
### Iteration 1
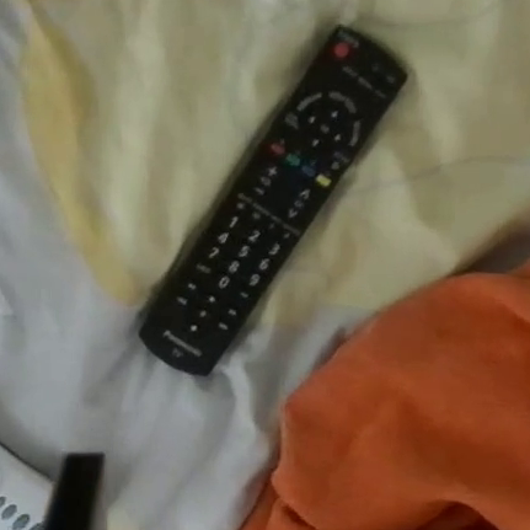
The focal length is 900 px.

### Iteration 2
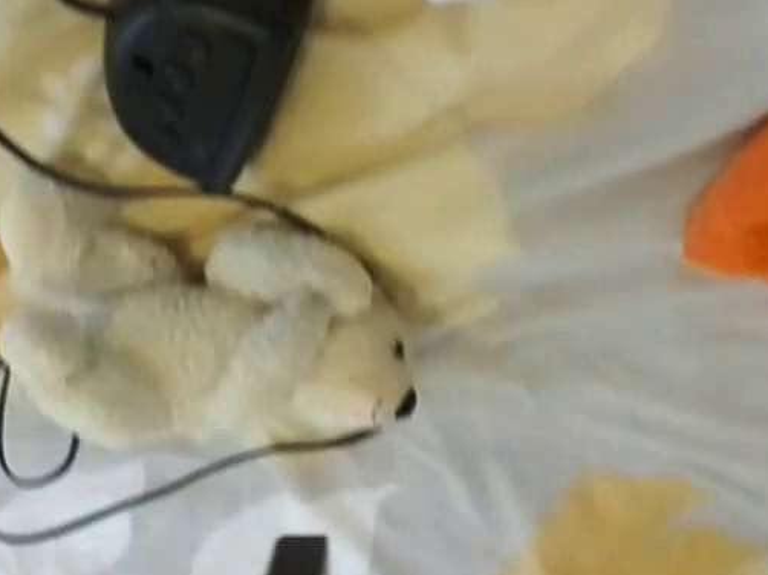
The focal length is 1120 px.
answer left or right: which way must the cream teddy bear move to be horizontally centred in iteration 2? Right.
